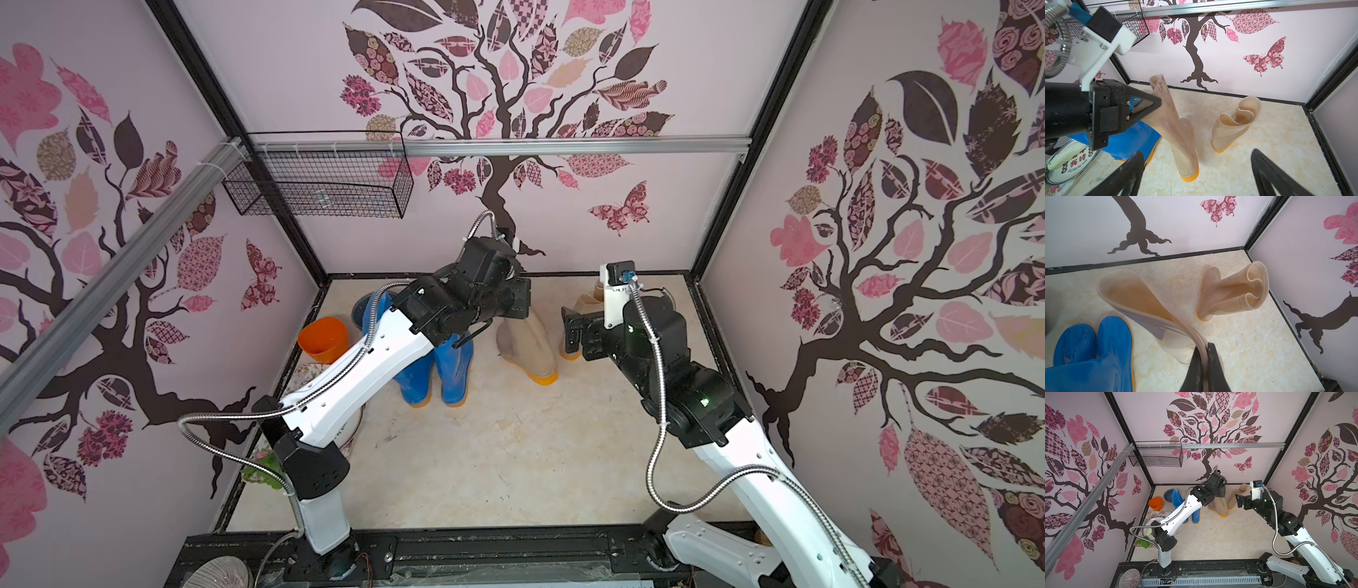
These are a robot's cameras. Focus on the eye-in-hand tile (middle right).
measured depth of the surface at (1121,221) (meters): 0.374
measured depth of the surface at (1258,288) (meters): 0.258
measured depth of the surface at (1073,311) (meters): 0.354
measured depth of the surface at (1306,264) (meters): 0.484
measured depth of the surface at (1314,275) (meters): 0.467
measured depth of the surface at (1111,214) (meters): 0.347
